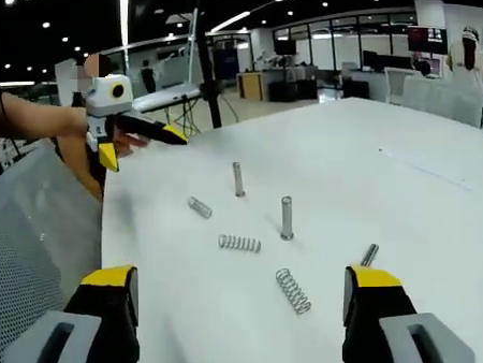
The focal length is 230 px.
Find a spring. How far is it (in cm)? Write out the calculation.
Position in the image: (228, 242)
Endpoints: (218, 240), (260, 246)
Apparent span = √((260 − 218)² + (246 − 240)²) = 42 px
True span ≈ 5.3 cm
Distance = focal length × true span / apparent span = 230 × 5.3 / 42 = 29.0 cm
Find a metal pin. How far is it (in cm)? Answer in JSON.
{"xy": [287, 233], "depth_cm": 26.0}
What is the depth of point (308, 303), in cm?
17.8
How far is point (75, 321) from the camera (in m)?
0.071
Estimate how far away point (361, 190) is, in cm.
33.0
